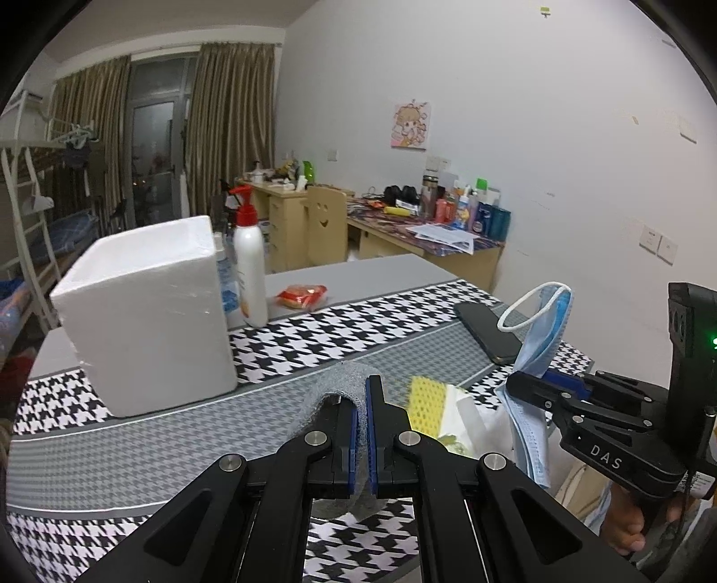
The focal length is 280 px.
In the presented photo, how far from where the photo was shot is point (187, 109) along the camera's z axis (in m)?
2.29

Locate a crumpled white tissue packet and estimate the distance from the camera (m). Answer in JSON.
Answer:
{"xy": [466, 417], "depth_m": 0.261}

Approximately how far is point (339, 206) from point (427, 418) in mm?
1011

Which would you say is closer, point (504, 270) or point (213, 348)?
point (213, 348)

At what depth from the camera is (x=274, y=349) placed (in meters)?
0.35

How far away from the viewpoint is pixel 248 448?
0.22m

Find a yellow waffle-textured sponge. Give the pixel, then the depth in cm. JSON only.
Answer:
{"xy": [424, 404], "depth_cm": 27.6}

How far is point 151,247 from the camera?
281mm

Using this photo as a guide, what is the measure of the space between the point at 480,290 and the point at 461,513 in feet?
1.97

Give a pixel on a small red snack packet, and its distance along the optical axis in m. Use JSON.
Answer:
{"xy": [303, 296], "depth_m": 0.436}

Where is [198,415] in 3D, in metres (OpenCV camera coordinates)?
(-0.171, 0.109, 0.241)

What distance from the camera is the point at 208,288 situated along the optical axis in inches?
8.24

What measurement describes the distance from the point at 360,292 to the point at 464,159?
110.4cm

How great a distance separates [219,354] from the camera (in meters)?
0.25

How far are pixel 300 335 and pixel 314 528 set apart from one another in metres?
0.26

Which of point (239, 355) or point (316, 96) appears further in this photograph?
point (316, 96)

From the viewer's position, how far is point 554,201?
869mm

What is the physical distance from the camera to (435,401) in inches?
10.97

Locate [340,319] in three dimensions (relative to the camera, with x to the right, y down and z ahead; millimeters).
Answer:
(-31, 11, 429)

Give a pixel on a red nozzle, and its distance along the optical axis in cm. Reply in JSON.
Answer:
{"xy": [246, 216], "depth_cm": 31.8}

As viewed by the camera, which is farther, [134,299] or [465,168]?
[465,168]

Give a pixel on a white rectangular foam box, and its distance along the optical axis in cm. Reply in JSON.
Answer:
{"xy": [148, 314], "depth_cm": 18.5}
